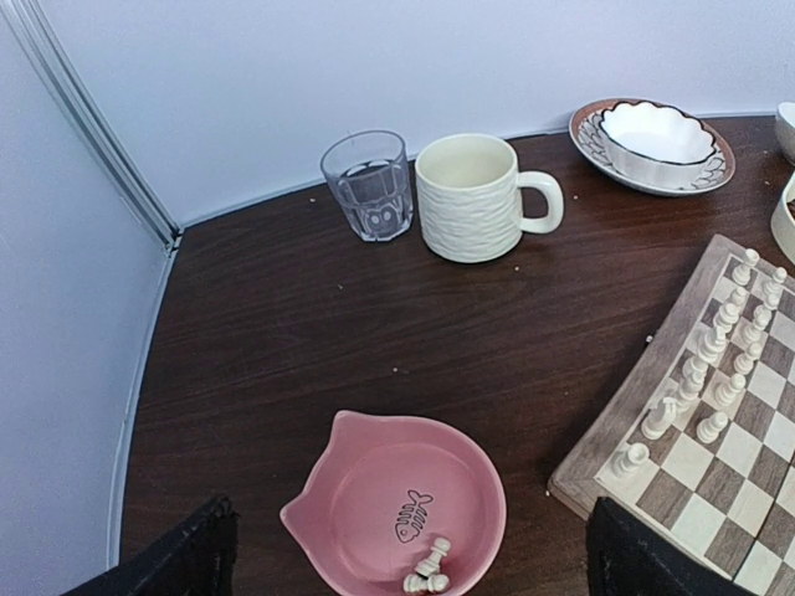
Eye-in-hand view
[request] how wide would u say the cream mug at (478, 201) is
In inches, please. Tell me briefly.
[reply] The width of the cream mug at (478, 201) is 5 in.
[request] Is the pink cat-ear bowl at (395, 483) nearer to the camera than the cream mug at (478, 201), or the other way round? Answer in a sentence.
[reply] Comparing the cream mug at (478, 201) and the pink cat-ear bowl at (395, 483), the smaller distance from the camera belongs to the pink cat-ear bowl.
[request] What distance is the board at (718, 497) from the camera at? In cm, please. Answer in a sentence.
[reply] The distance from the camera to the board at (718, 497) is 20 cm.
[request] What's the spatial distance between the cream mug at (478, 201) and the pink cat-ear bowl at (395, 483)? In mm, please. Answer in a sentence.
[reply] Taking depth into account, the cream mug at (478, 201) and the pink cat-ear bowl at (395, 483) are 226 mm apart.
